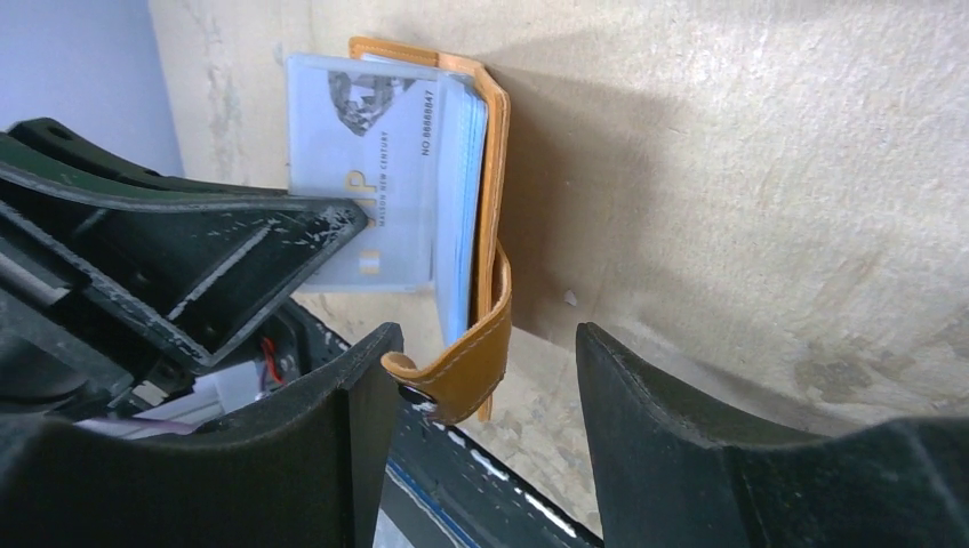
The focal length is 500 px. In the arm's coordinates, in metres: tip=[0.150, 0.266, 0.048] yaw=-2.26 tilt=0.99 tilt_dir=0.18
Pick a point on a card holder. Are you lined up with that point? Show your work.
Card holder: at (458, 379)
Spot straight below the gripper: (575, 301)
Offset right in the image ≈ 0.009 m, after correcting for the viewing angle (in raw pixels, the point is left of the landing spot)
Offset up in the image ≈ -0.006 m
Image right, in the arm's axes = (cos(yaw), sin(yaw)) = (cos(-2.26), sin(-2.26)) = (-0.636, -0.772)
Image up, in the arm's axes = (-sin(yaw), cos(yaw)) = (0.772, -0.636)
Move = offset right * image right + offset up * image up = 0.009 * (-0.636, -0.772) + (-0.006) * (0.772, -0.636) = (-0.010, -0.003) m
Target = tip + move = (0.150, 0.266) + (-0.010, -0.003) = (0.140, 0.263) m
Distance to move = sqrt((-0.010)^2 + (-0.003)^2) = 0.010 m
Lined up (within 0.02 m)? 0.010 < 0.02, so yes
